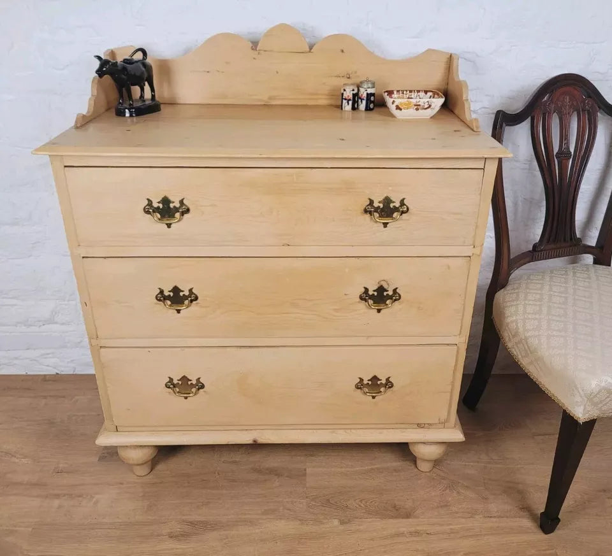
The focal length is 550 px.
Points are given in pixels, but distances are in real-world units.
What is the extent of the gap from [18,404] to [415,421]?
4.77ft

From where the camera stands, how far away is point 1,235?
194 cm

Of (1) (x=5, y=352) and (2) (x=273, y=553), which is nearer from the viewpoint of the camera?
(2) (x=273, y=553)

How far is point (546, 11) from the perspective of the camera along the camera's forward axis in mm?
1686

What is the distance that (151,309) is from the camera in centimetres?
146

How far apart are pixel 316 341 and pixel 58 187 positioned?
764 millimetres

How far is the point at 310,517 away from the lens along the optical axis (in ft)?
5.30

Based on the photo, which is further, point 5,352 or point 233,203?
point 5,352

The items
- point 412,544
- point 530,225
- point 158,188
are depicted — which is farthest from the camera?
point 530,225

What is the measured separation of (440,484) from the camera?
1.72 m

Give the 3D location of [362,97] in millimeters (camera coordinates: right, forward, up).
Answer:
(169, 1640, 540)

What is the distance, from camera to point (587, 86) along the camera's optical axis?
167cm

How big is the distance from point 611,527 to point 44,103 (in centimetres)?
214

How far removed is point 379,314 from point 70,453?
1.15 meters

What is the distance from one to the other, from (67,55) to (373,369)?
1.34 meters

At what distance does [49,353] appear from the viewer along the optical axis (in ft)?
7.07

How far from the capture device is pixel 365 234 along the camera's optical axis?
138cm

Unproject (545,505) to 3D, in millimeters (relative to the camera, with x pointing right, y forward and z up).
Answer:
(707, 1618, -673)

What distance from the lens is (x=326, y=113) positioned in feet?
5.37

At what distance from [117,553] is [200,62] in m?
1.43

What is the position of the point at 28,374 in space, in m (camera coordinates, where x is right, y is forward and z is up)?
(-1.11, 2.18, -0.39)

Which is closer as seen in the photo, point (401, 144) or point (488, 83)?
point (401, 144)

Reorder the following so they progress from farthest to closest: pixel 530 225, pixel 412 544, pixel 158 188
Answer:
pixel 530 225 > pixel 412 544 > pixel 158 188
